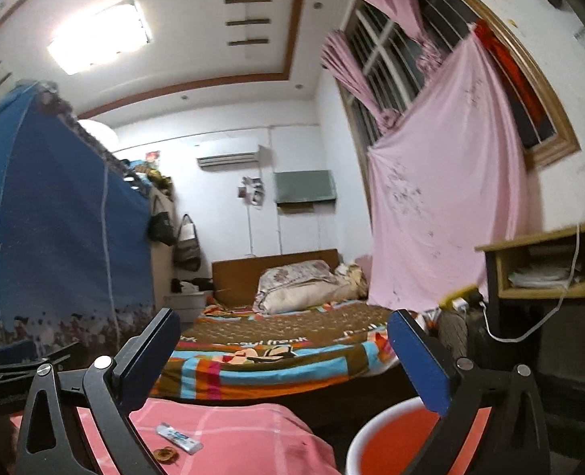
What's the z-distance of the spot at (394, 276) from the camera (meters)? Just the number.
1.61
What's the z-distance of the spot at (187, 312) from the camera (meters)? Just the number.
2.09
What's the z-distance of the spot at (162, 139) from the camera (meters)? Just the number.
2.85
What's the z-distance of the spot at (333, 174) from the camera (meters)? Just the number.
2.86
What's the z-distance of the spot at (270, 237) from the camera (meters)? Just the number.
2.81
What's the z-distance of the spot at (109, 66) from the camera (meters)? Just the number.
1.90
